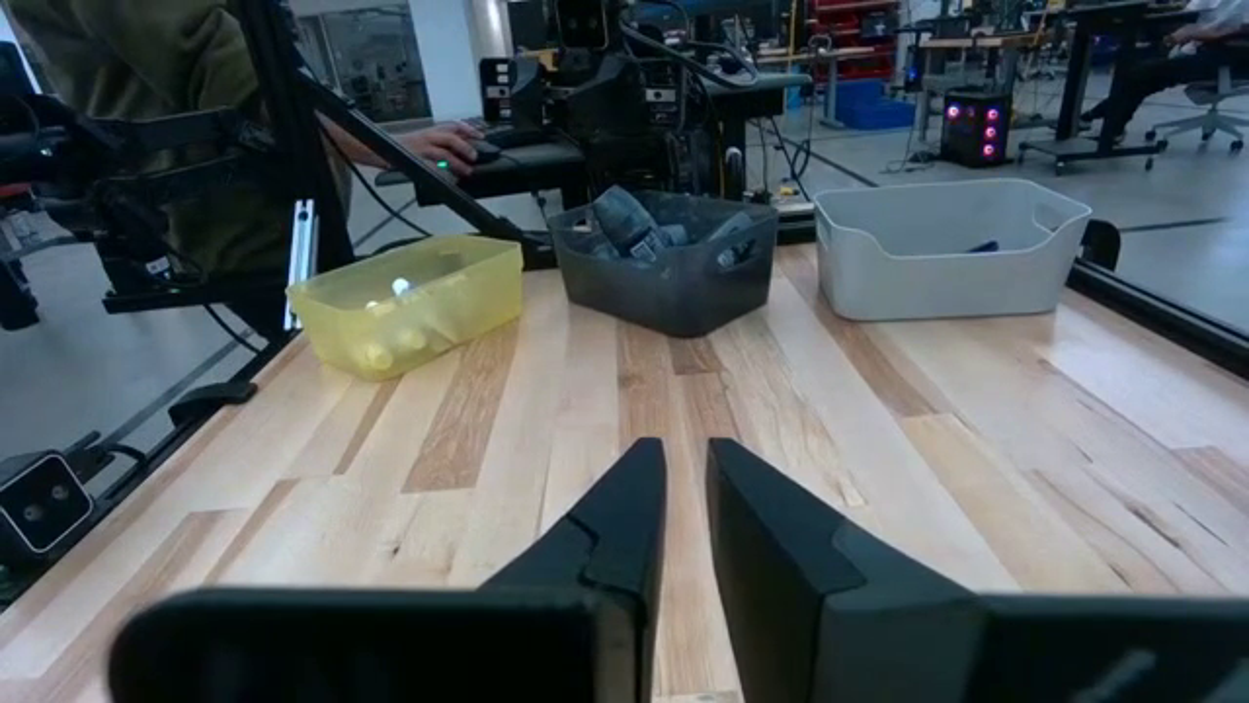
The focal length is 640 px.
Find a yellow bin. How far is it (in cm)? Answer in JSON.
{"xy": [418, 299], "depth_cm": 52.3}
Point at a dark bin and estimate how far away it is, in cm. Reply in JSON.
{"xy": [684, 293], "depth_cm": 51.4}
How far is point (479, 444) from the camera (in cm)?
42.5
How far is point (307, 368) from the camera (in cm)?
56.0
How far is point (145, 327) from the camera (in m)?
3.310
